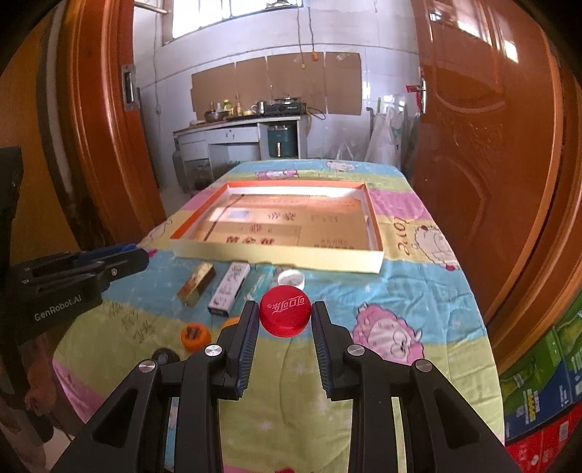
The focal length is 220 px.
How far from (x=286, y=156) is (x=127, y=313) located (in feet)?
5.969

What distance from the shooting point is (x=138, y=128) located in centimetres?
31.1

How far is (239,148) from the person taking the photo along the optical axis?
2027 mm

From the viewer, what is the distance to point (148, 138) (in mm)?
2309

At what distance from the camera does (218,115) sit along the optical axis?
5.466ft

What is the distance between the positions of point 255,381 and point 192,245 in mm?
206

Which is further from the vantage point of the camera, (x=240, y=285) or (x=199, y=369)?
(x=240, y=285)

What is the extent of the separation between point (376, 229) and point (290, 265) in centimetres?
13.0

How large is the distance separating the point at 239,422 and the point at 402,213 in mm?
414

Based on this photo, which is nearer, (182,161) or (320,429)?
(320,429)

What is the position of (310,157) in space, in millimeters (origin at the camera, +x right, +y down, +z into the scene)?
(229, -904, 2083)

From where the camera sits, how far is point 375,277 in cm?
25.7

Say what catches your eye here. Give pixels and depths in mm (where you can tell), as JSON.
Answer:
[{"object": "gold box", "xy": [196, 284], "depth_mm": 252}, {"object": "red bottle cap", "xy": [285, 310], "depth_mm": 120}, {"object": "orange cap", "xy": [195, 336], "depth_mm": 197}, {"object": "white cap", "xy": [291, 279]}, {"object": "cartoon-print cloth", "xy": [400, 291], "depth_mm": 237}, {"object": "pale blue box", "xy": [260, 282], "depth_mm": 257}]

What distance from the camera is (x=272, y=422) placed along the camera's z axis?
0.138 metres

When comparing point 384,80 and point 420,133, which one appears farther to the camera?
point 384,80

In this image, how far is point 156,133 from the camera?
7.443ft

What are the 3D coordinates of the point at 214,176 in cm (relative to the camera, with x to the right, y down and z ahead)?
(-68.5, -69.5, 198.5)

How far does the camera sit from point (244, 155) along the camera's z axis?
6.750ft
